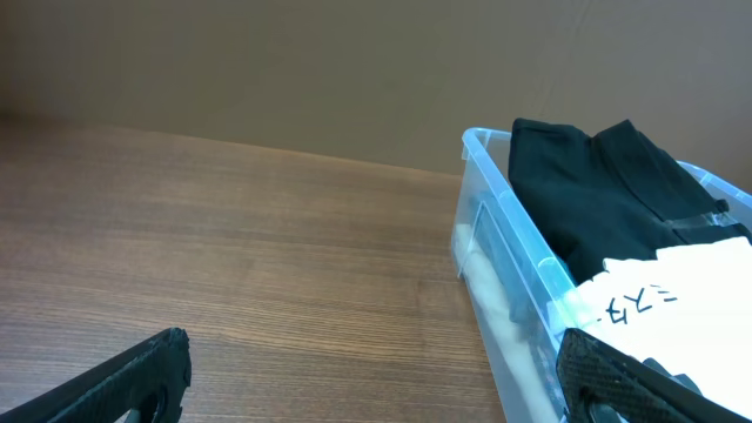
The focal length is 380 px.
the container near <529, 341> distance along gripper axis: 123 mm
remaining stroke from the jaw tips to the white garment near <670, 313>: 91 mm
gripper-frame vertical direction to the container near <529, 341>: down
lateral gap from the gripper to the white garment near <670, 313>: right: 162 mm
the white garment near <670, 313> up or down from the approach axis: down
